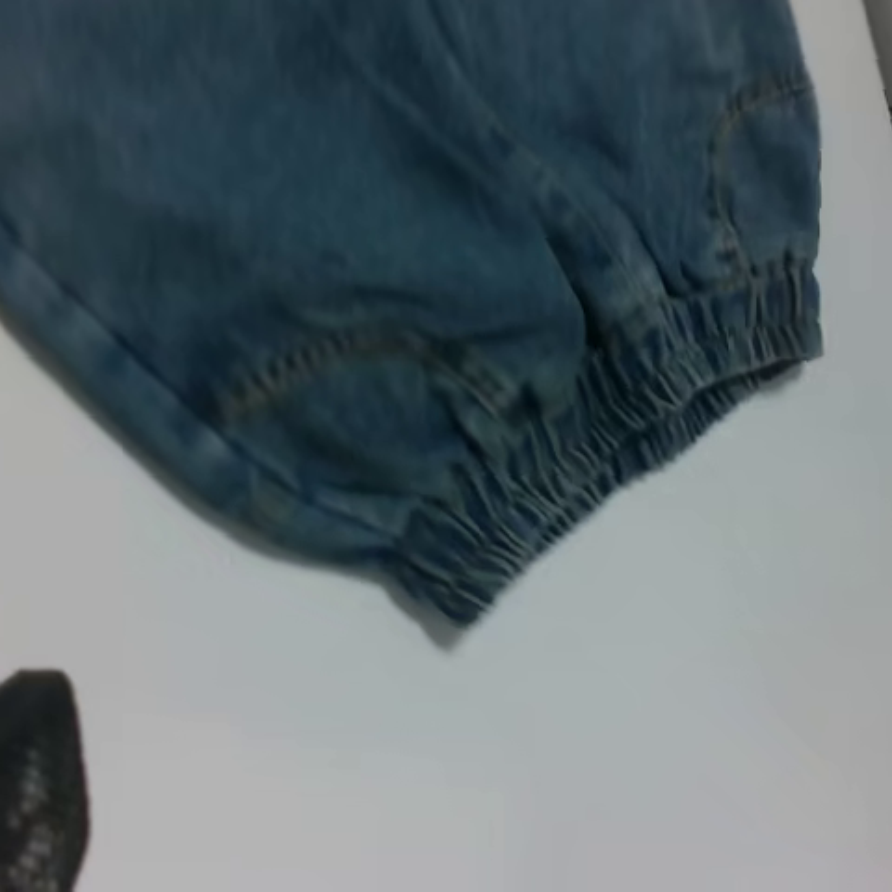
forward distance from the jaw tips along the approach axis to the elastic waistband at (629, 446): 31.6 cm
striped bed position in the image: not found
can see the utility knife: false
